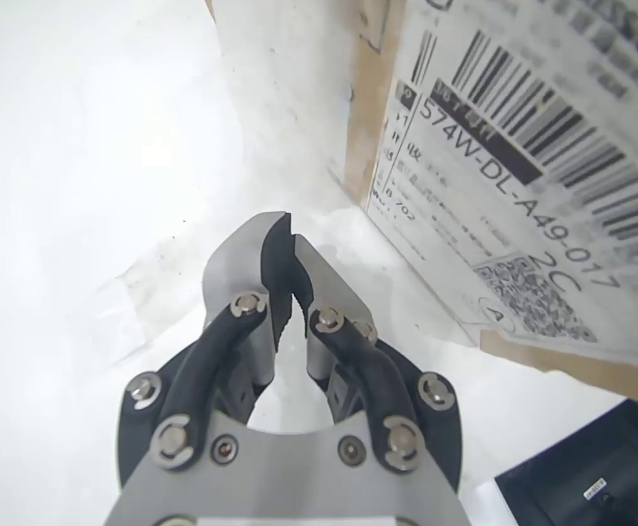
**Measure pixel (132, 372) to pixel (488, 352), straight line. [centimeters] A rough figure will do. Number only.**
19

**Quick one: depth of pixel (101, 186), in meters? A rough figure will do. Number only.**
0.18

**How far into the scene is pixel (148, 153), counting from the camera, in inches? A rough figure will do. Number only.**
7

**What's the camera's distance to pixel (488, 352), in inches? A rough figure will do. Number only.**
6

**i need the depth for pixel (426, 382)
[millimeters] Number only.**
80

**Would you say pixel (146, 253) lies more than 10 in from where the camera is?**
No.

